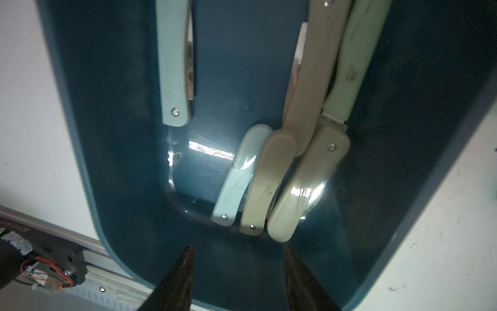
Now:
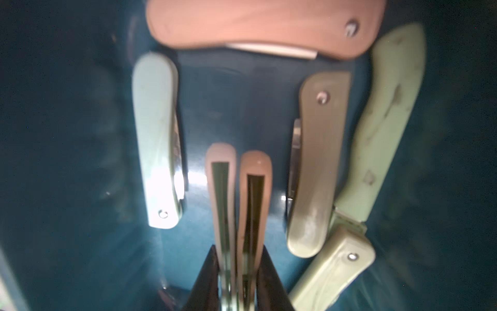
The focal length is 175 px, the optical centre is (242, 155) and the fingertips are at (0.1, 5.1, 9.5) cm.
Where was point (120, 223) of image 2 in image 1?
[138, 117]
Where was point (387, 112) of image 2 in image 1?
[368, 6]
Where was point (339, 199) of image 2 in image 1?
[327, 101]
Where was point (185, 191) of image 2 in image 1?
[194, 95]
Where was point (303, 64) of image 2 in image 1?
out of view
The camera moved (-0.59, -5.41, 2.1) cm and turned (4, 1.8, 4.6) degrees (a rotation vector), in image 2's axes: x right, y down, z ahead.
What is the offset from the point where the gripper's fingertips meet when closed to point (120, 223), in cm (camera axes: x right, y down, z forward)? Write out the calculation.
In image 1: (138, 117)
Lens distortion: small, but non-square pixels can throw off triangulation
Depth ~ 11.1 cm
Right of the camera ~ -7.8 cm
Down from the camera ~ 4.0 cm
Offset = (right, down, depth) - fingertips = (-7.8, 4.0, 11.1) - (0.1, 5.1, 9.5) = (-7.9, -1.1, 1.6) cm
Is that point where the fingertips would close? no
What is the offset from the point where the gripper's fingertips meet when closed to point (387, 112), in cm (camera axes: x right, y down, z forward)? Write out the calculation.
In image 1: (368, 6)
Lens distortion: small
Corrected for the turn = (368, 6) rotated by (-4, -1.8, -4.6) degrees = (342, 20)
Disparity in y = 20 - 112 = -92 px
Pixels from centre = 20 - 155 = -135 px
Depth = (focal length * move down - pixels from centre * move ahead) / disparity = (175 * (-5.41) - (-135) * 2.1) / (-92) = (-946.75 - (-283.5)) / (-92) = -663.25 / (-92) = 7.2 cm
Right of the camera = (x - centre x) * depth / focal length = (387 - 242) * 7.2 / 175 = 6.0 cm
Down from the camera = (y - centre y) * depth / focal length = (112 - 155) * 7.2 / 175 = -1.8 cm
Offset = (right, down, depth) - fingertips = (6.0, -1.8, 7.2) - (0.1, 5.1, 9.5) = (5.9, -6.9, -2.3) cm
Is that point where the fingertips would close? no
